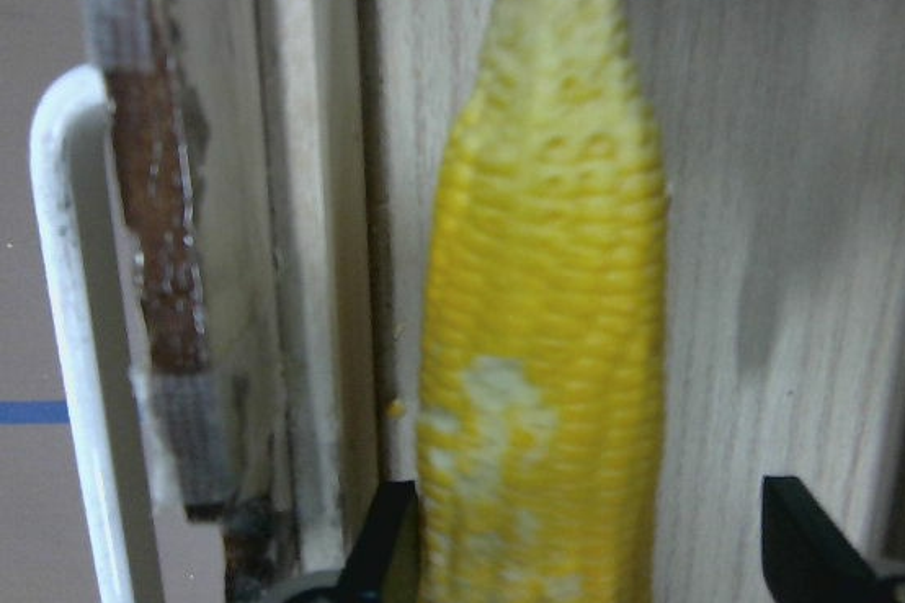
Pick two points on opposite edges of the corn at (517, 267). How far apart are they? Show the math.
True span ≈ 4.0 cm
Edge pixels: (429, 266), (664, 269)
Span in the image = sqrt((664 - 429)^2 + (269 - 266)^2) = 235 px
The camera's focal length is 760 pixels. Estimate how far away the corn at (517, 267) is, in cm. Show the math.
Depth = focal length * true span / span in the image = 760 * 4.0 / 235 = 12.9 cm
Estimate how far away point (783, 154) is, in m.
0.204
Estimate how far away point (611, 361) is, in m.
0.125
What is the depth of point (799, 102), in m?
0.200
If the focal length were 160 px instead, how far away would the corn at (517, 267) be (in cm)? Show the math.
Depth = focal length * true span / span in the image = 160 * 4.0 / 235 = 2.7 cm
